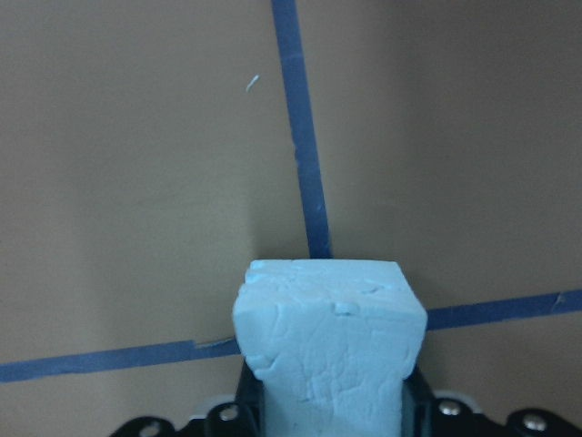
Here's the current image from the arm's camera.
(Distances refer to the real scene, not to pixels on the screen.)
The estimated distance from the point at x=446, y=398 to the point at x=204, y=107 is 14.1 centimetres.
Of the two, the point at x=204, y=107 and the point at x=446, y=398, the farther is the point at x=204, y=107.
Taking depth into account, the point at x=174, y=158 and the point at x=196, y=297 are 6.3 centimetres apart.
